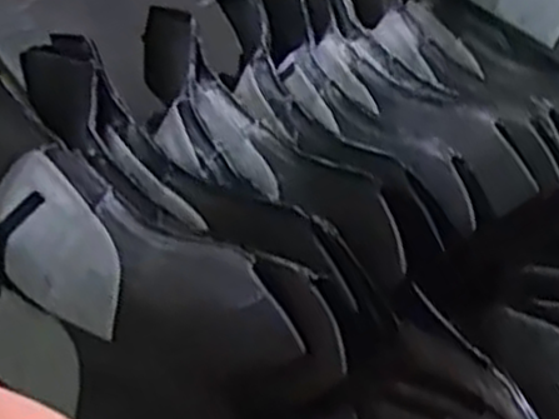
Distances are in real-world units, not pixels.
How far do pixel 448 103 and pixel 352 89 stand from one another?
2.41 inches

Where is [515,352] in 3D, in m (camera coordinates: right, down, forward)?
(0.107, 0.065, 0.415)

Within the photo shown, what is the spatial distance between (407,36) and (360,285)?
18.3 cm

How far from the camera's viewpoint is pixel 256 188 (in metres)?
0.51

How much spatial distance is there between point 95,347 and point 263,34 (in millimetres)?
226

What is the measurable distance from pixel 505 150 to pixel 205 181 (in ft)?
0.55

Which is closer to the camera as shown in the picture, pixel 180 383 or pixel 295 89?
pixel 180 383

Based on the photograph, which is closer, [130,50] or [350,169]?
[350,169]

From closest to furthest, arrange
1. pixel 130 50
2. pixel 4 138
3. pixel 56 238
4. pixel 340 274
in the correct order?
pixel 340 274 < pixel 56 238 < pixel 4 138 < pixel 130 50

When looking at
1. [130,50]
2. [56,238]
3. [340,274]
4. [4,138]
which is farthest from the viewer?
[130,50]

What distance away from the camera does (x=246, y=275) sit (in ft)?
1.61

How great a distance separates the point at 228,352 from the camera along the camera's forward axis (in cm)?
49.5

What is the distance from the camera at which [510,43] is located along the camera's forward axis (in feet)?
1.82

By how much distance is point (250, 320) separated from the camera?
1.607 feet

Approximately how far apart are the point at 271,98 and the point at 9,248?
0.16 metres

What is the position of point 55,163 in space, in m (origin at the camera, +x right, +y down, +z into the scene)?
(-0.121, -0.026, 0.550)

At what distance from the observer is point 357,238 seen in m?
0.48

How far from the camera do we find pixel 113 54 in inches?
42.63

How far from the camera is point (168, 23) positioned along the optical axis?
2.181ft

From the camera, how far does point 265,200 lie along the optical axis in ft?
1.67

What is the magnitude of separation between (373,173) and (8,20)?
710 millimetres

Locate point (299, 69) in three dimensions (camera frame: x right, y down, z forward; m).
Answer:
(0.013, -0.085, 0.571)

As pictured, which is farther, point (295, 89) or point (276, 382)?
point (295, 89)
